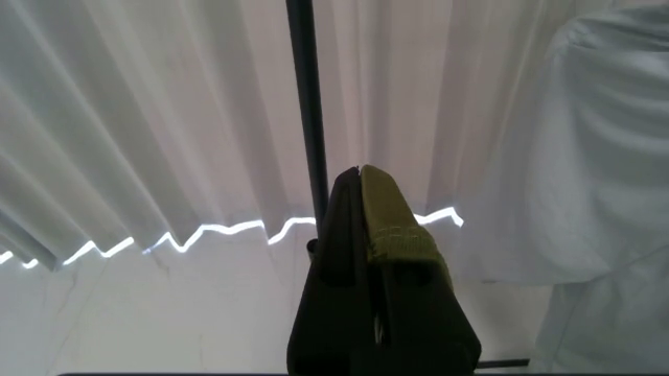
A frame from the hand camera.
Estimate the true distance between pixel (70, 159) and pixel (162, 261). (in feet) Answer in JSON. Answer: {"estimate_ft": 1.7}
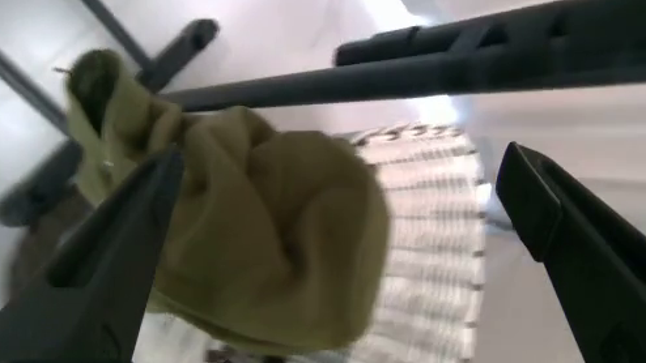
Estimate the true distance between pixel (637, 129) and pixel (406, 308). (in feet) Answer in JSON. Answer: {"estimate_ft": 2.7}
